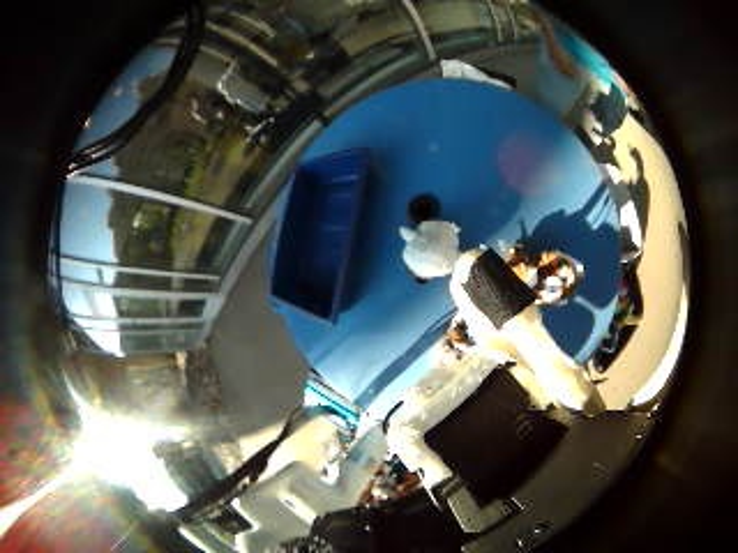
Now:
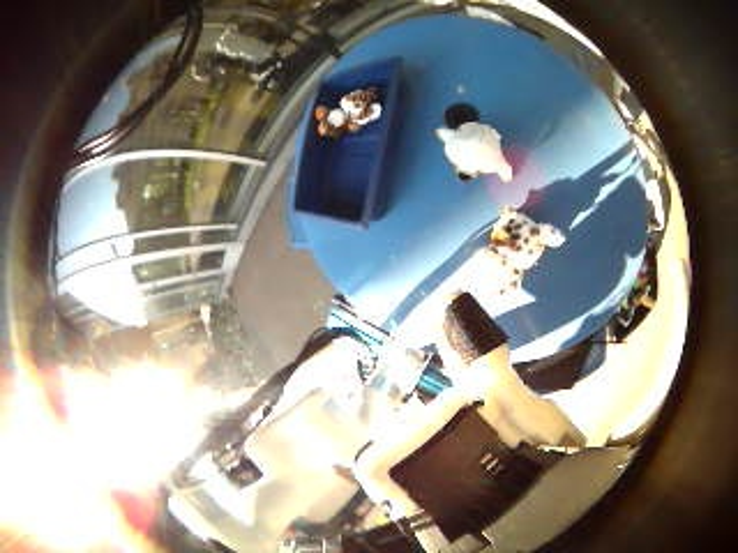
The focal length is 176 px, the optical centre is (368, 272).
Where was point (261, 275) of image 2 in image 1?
[240, 330]
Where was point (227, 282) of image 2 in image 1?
[205, 331]
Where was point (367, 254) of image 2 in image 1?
[338, 339]
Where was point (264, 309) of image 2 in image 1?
[241, 365]
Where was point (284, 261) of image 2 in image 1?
[264, 319]
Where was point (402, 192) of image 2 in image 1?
[368, 284]
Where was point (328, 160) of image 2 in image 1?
[303, 245]
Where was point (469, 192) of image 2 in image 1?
[428, 286]
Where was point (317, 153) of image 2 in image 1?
[292, 239]
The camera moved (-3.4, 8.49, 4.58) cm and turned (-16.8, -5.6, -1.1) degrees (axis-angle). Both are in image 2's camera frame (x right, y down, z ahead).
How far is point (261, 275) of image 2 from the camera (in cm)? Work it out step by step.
In image 1: (240, 330)
Lens distortion: too large to triangulate
Depth by eye ~ 226.9 cm
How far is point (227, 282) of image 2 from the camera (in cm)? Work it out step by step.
In image 1: (205, 331)
Lens distortion: too large to triangulate
Depth by eye ~ 312.2 cm
